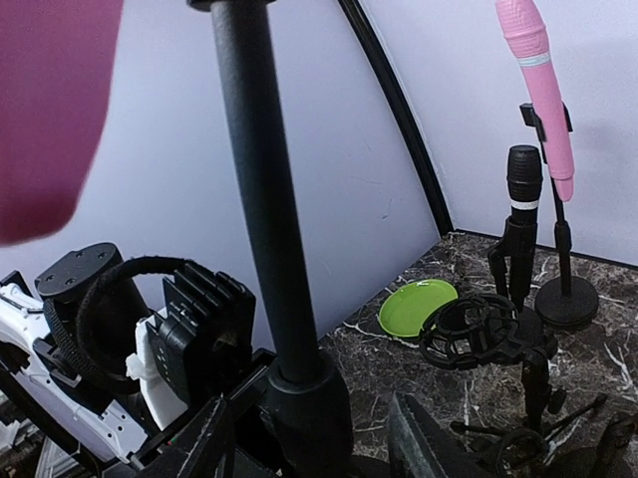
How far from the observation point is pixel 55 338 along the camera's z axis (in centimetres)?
16.0

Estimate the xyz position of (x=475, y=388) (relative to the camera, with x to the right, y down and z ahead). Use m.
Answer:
(0.228, 0.206, 0.403)

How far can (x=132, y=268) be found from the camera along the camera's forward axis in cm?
11.7

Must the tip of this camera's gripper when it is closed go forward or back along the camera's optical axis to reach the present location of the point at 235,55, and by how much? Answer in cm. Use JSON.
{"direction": "back", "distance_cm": 3.6}

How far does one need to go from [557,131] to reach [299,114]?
47.6 cm

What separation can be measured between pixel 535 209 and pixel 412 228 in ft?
1.511

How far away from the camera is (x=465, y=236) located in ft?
2.415

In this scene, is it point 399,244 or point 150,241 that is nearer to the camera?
point 150,241

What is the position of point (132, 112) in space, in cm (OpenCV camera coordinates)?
(-30.5, -21.9, 50.4)

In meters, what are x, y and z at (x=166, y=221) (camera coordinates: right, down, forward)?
(-0.250, -0.032, 0.563)

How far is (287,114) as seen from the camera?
0.628 meters

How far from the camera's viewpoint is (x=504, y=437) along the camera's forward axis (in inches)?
6.21

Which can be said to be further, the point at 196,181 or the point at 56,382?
the point at 196,181

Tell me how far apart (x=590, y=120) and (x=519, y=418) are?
433mm

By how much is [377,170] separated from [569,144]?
1.559 feet

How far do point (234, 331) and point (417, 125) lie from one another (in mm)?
732

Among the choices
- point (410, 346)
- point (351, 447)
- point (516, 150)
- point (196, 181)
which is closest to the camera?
point (351, 447)

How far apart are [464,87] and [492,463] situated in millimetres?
610

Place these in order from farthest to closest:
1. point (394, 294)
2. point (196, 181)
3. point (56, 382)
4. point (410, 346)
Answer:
point (394, 294), point (196, 181), point (410, 346), point (56, 382)

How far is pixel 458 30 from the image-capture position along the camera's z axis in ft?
1.587

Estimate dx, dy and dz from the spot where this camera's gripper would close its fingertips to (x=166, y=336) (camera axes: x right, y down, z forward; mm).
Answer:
(-45, -22, 3)

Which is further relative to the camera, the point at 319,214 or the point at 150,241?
the point at 319,214

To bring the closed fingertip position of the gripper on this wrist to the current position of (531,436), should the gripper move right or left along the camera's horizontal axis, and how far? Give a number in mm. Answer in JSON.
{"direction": "right", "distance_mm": 134}

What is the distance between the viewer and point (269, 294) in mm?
77

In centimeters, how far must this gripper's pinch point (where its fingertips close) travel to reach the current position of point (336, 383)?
1.6

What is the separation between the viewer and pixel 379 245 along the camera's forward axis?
0.767 meters

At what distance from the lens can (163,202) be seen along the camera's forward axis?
0.556 m
